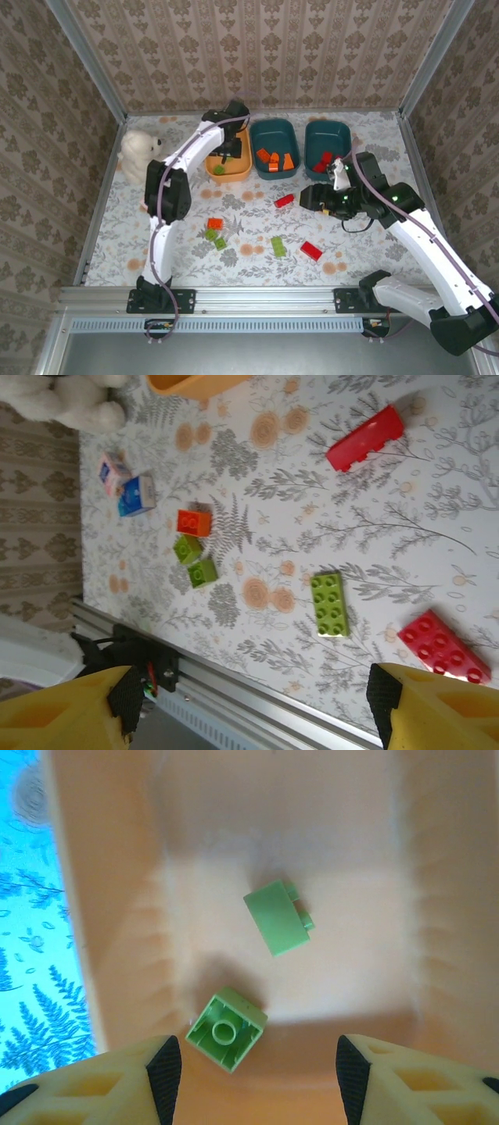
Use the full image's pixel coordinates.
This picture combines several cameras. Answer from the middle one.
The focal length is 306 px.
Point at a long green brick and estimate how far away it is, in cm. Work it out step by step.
Pixel: (329, 603)
Endpoints: (324, 572), (334, 636)
Apparent size = √((334 - 324)² + (636 - 572)²) = 65 px
Actual size ≈ 6.5 cm
Distance = focal length × actual size / apparent size = 306 × 6.5 / 65 = 30.6 cm
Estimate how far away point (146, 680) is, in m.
0.531
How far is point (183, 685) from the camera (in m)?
0.489
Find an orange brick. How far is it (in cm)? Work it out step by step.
Pixel: (193, 523)
Endpoints: (193, 535), (195, 511)
Apparent size = √((195 - 193)² + (535 - 511)²) = 24 px
Actual size ≈ 3.4 cm
Distance = focal length × actual size / apparent size = 306 × 3.4 / 24 = 43.3 cm
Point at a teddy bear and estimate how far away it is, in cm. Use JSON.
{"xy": [55, 394], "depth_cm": 45.5}
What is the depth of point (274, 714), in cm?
37.6
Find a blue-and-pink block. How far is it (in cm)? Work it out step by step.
Pixel: (129, 492)
Endpoints: (131, 479), (139, 513)
Apparent size = √((139 - 131)² + (513 - 479)²) = 35 px
Actual size ≈ 5.6 cm
Distance = focal length × actual size / apparent size = 306 × 5.6 / 35 = 49.0 cm
